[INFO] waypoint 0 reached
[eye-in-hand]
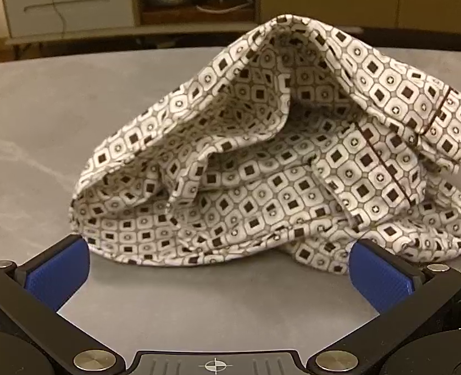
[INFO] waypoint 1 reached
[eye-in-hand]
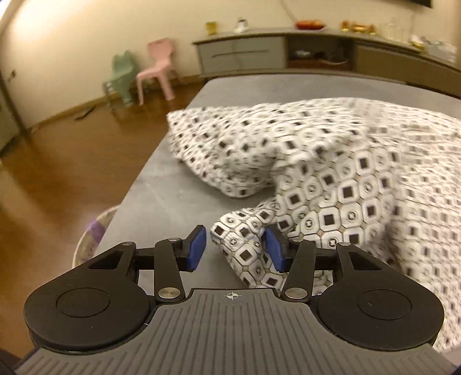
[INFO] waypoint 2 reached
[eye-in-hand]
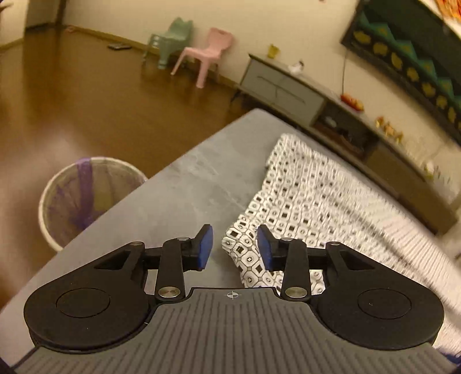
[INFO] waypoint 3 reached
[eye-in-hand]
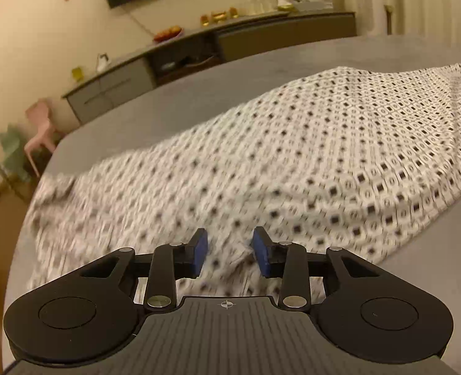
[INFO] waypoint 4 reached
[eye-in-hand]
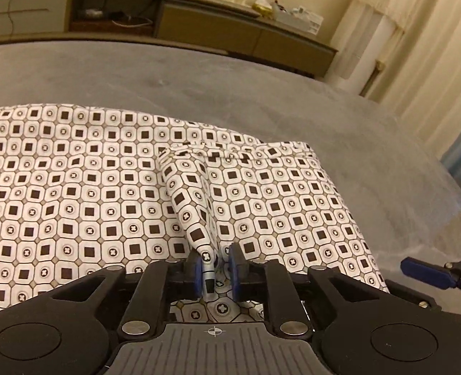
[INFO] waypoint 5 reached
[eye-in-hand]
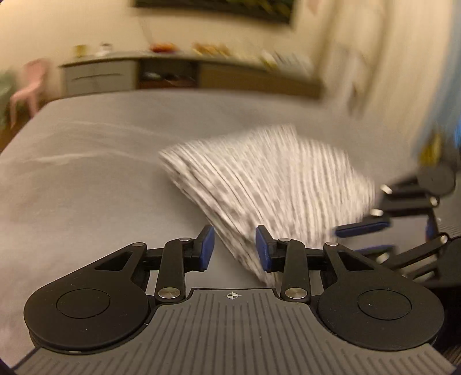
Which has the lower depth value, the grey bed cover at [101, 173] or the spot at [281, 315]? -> The spot at [281, 315].
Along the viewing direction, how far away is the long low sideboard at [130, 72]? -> 129.0 centimeters.
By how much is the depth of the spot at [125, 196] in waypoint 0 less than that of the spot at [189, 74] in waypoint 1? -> 150.8 centimeters.
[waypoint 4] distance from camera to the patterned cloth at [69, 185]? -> 15.9 centimeters.
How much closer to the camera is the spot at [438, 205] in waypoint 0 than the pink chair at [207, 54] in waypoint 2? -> 134.6 centimeters.
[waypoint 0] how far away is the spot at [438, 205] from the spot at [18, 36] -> 183.6 centimeters.
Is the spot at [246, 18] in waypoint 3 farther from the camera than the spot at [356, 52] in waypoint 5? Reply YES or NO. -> NO.
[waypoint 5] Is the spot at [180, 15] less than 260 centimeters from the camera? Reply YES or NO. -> YES.
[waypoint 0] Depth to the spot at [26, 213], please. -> 33.8 centimeters.
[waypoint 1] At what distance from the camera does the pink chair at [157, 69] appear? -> 154.6 centimeters.
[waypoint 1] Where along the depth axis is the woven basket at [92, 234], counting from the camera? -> 44.5 centimeters.
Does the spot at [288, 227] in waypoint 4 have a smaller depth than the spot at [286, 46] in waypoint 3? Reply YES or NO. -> YES.
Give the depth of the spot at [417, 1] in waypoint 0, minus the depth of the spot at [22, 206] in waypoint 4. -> 130.6 centimeters.
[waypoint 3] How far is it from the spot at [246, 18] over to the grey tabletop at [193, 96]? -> 134.8 centimeters.
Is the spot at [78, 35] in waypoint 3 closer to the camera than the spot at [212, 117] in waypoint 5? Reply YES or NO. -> NO.
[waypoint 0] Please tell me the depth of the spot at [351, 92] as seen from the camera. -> 24.0 centimeters.
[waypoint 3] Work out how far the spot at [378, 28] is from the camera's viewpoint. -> 130.3 centimeters.
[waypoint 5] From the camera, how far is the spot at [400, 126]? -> 156.3 centimeters.
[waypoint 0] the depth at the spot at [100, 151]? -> 29.4 centimeters.
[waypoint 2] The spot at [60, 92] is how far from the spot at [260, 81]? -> 151.2 centimeters.
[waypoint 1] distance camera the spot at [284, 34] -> 114.2 centimeters.
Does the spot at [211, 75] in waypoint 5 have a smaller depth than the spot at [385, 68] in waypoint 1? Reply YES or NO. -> NO.
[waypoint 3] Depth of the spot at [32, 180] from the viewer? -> 148.0 centimeters.
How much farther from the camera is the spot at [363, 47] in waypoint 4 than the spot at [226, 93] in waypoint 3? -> 118.1 centimeters.
